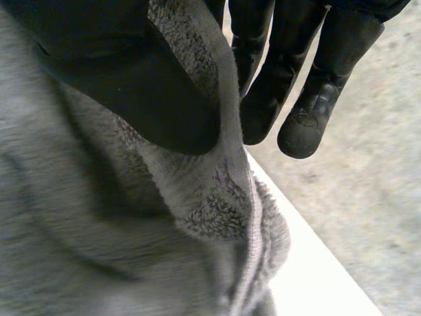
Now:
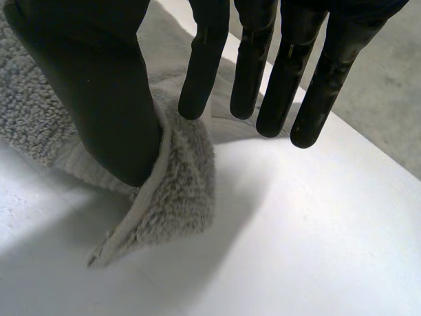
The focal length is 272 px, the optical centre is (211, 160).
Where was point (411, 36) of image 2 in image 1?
[417, 213]
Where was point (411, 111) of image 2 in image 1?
[412, 281]
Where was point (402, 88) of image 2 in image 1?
[405, 256]
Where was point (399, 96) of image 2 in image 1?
[402, 263]
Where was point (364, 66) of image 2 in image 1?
[372, 226]
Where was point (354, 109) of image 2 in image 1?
[357, 262]
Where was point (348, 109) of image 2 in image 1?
[351, 261]
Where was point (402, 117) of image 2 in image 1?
[403, 284]
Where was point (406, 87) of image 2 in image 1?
[410, 257]
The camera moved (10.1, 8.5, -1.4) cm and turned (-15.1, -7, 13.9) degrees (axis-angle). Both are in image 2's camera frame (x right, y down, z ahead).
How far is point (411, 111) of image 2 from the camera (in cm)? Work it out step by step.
Match in image 1: (412, 281)
Lens distortion: small
With the camera's turn undone = (412, 281) rotated by (15.1, 7, -13.9) degrees = (471, 155)
Parallax in x = 471 - 411 = 60 px
Pixels from centre = 471 - 211 = 260 px
Depth = (focal length × move right - pixels from centre × move ahead) / parallax = (272 × 10.1 - 260 × (-1.4)) / 60 = (2747.2 - (-364)) / 60 = 3111.2 / 60 = 51.9 cm
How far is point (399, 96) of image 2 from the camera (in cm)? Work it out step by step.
Match in image 1: (402, 263)
Lens distortion: small
With the camera's turn undone = (402, 263) rotated by (15.1, 7, -13.9) degrees = (459, 139)
Parallax in x = 459 - 399 = 60 px
Pixels from centre = 459 - 211 = 248 px
Depth = (focal length × move right - pixels from centre × move ahead) / parallax = (272 × 10.1 - 248 × (-1.4)) / 60 = (2747.2 - (-347.2)) / 60 = 3094.4 / 60 = 51.6 cm
